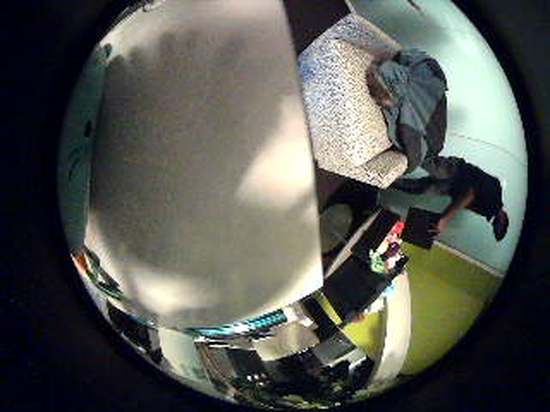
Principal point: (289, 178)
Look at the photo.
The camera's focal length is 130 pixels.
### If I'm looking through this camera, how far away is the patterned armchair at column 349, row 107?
0.501 m

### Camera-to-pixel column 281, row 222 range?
0.087 m

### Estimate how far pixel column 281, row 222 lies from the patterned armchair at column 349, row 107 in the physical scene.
0.596 m

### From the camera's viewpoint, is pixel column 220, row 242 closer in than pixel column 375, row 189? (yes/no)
yes

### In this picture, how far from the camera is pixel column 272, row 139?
0.071 m

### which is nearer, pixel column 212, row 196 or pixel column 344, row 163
pixel column 212, row 196

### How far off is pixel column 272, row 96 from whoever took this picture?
0.065 m

